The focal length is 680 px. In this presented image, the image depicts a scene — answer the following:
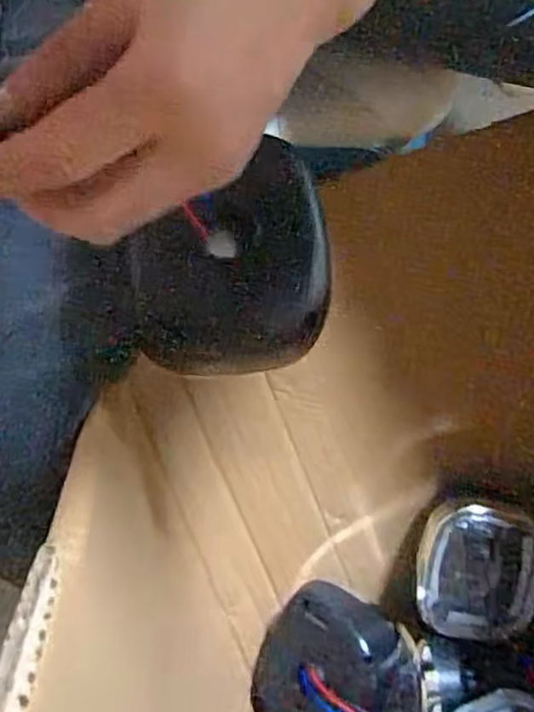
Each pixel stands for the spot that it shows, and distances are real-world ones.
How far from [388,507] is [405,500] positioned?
0.052ft

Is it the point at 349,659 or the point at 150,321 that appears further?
the point at 349,659

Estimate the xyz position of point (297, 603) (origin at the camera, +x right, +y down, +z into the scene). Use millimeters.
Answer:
(26, 204, 635)

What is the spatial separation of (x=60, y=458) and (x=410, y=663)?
1.296ft

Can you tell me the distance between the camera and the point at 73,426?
1.049 ft

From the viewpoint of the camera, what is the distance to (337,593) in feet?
2.073

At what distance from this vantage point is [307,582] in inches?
25.04

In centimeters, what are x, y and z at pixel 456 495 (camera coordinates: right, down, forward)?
(15.9, 11.1, 60.8)

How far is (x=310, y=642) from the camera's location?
0.624 meters

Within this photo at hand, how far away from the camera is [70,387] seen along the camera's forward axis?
319 mm

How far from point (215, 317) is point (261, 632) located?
1.328ft

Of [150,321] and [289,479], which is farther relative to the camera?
[289,479]

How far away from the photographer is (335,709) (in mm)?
602

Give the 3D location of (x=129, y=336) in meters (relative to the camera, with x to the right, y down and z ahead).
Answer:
(-0.065, -0.011, 0.321)

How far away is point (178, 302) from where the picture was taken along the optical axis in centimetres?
31.9

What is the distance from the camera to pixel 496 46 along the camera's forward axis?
364mm

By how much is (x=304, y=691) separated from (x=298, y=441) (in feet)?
0.652

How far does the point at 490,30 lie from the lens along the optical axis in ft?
1.185

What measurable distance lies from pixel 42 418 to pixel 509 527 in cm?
43.4

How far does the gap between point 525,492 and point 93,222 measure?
0.503m
